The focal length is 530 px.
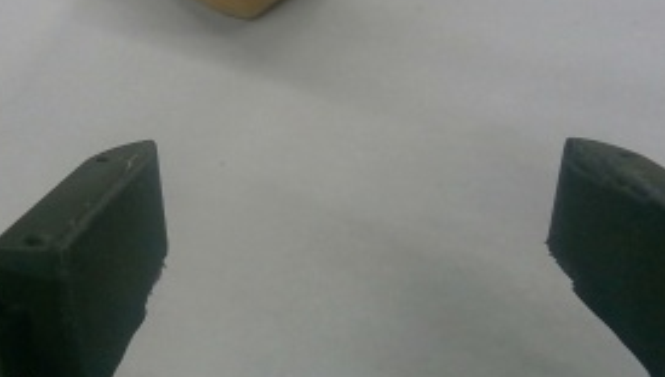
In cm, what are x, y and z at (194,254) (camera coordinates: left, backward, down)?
(3.8, -14.4, 1.8)

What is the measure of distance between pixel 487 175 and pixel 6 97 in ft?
0.51

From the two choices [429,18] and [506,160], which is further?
[429,18]

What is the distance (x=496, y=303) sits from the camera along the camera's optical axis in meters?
0.13

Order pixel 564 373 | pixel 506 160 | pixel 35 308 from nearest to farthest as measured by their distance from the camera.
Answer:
pixel 35 308, pixel 564 373, pixel 506 160

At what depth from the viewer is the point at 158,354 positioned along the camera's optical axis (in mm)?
133

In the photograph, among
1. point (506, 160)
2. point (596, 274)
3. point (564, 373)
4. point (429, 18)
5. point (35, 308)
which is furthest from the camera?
point (429, 18)

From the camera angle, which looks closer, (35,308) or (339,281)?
(35,308)

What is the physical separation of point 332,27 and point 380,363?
0.11 metres

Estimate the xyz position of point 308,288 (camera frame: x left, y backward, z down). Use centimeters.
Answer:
(0.6, -13.8, 2.6)

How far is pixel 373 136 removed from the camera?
0.16 meters

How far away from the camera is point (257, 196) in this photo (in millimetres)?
150

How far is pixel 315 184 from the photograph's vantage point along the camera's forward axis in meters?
0.15

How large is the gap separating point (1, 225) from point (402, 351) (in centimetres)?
12.0

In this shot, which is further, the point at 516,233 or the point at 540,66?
the point at 540,66

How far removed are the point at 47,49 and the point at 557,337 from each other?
0.18m

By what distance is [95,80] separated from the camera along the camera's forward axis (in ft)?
0.56

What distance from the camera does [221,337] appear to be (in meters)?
0.13

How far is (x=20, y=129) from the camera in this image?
0.17 m

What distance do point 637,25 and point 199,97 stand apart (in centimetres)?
14.1

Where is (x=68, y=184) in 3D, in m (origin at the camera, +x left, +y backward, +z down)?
(0.041, -0.080, -0.001)

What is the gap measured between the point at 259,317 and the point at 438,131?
0.240 ft

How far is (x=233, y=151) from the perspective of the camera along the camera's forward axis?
157 millimetres
